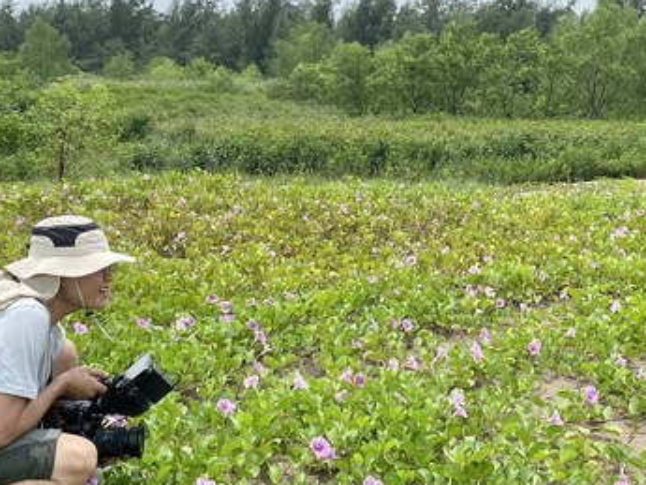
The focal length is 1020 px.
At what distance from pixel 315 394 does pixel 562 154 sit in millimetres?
16717

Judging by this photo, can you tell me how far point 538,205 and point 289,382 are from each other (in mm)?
6600

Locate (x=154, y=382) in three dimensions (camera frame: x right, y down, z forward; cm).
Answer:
(-59, 50, 373)

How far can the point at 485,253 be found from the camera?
8265mm

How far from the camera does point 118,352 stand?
5620mm

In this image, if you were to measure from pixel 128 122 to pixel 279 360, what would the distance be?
935 inches

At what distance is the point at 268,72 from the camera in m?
70.8

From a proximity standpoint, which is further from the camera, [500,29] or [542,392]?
[500,29]

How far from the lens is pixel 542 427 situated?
454cm

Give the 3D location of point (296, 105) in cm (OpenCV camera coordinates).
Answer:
(-102, -561, 4250)

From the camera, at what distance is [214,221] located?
9.74 metres

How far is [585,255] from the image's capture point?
8.17m

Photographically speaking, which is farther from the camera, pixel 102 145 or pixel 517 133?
pixel 517 133

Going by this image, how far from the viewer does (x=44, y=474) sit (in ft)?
11.4

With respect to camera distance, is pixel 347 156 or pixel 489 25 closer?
pixel 347 156

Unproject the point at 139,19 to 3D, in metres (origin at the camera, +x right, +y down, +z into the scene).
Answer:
(-13.76, -16.94, 80.47)

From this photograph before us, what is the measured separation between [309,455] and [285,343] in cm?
177

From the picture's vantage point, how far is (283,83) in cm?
4806

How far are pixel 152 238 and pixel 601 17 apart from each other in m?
36.5

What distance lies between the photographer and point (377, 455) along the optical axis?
414 cm

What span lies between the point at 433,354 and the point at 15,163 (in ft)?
48.4

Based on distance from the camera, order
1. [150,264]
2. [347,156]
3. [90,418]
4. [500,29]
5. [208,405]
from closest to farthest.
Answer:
[90,418], [208,405], [150,264], [347,156], [500,29]

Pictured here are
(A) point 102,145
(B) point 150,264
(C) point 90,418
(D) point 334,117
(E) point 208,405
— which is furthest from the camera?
(D) point 334,117
